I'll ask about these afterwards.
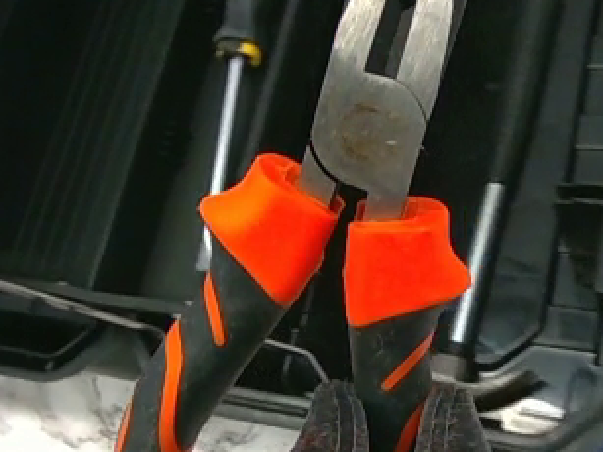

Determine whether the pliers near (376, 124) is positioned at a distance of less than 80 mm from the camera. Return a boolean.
False

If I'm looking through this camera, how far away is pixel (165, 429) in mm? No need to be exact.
125 mm

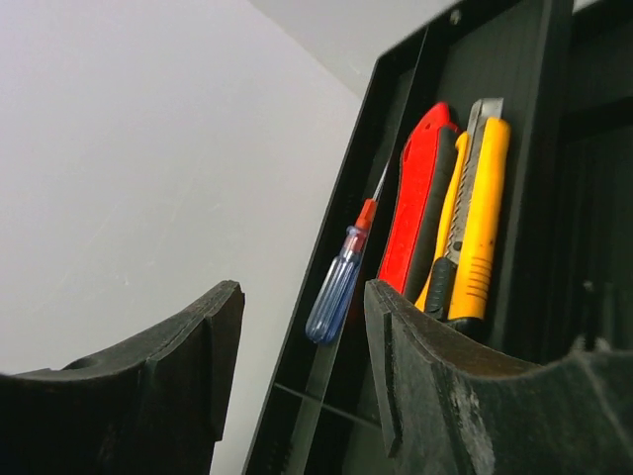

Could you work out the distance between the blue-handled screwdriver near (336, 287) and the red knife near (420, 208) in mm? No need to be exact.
82 mm

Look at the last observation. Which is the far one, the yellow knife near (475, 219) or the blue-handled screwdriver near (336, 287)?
The blue-handled screwdriver

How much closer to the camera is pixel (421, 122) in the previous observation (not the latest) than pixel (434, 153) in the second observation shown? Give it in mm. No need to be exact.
108 mm

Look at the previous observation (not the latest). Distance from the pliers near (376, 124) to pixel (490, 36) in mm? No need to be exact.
362 mm

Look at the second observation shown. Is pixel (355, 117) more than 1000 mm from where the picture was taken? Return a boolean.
False

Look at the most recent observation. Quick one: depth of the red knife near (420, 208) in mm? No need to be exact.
214 mm

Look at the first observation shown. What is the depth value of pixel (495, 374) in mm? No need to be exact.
371 mm

